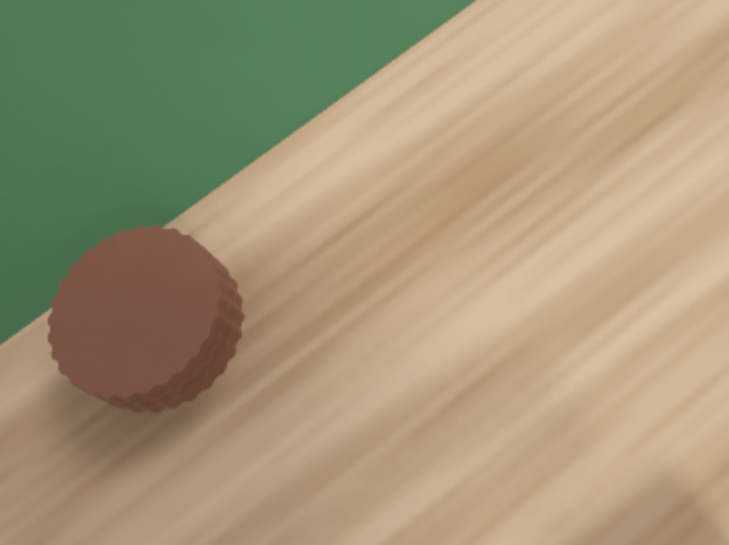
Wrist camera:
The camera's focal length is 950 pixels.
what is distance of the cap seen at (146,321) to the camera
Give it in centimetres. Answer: I'd estimate 19.9cm.
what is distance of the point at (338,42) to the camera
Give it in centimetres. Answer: I'd estimate 23.0cm.
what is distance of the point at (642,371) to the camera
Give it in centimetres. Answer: I'd estimate 18.1cm.
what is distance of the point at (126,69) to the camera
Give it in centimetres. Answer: I'd estimate 24.4cm.
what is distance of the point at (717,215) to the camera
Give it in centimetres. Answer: I'd estimate 18.8cm.
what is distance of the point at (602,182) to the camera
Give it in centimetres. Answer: I'd estimate 19.8cm.
